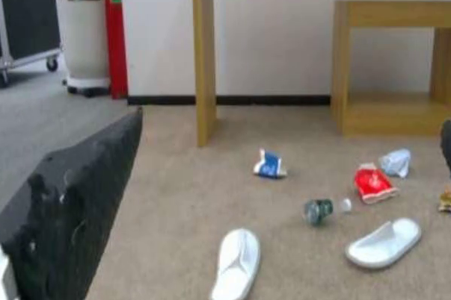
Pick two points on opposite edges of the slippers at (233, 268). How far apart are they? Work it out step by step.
Physical size ~ 10.3 cm
Endpoints: (217, 265), (257, 273)
Size in pixels = sqrt((257 - 217)**2 + (273 - 265)**2) = 41 px
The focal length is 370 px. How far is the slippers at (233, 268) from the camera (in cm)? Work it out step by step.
Distance = focal length * physical size / size in pixels = 370 * 10.3 / 41 = 93.0 cm
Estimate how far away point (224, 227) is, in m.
1.086
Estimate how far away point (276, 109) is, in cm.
213.9
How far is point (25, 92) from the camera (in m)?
2.553
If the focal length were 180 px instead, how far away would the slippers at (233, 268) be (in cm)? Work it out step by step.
Distance = focal length * physical size / size in pixels = 180 * 10.3 / 41 = 45.2 cm
